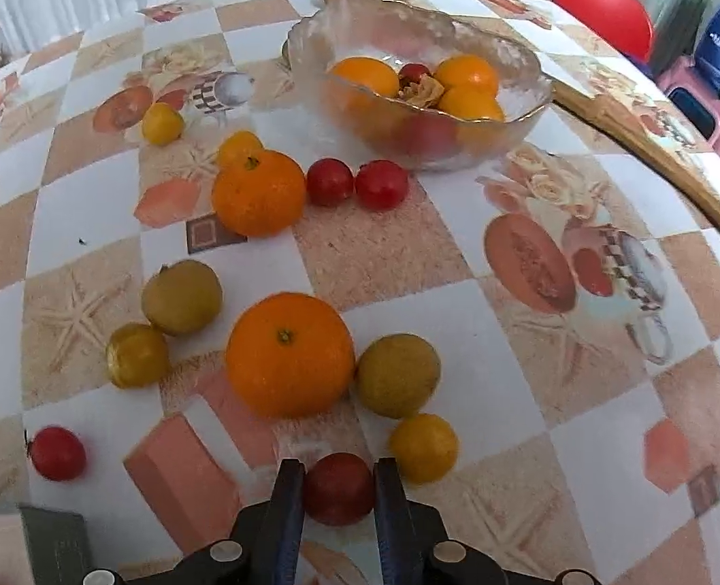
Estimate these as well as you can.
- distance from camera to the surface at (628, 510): 121 millimetres
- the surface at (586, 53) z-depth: 313 millimetres
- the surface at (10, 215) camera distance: 170 millimetres
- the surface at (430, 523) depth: 84 millimetres
